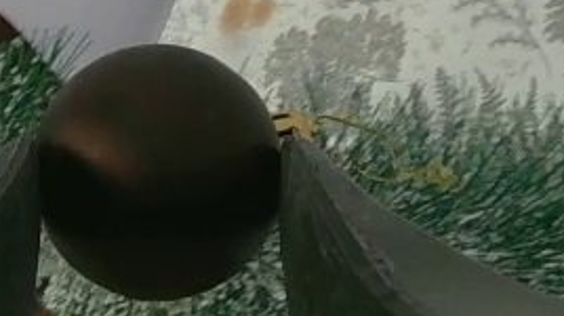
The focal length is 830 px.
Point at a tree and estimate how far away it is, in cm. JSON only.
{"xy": [495, 199], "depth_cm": 24.8}
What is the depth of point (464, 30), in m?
0.55
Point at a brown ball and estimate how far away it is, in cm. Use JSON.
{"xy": [158, 167], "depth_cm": 13.4}
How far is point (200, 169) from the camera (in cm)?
13.5
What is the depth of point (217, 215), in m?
0.14
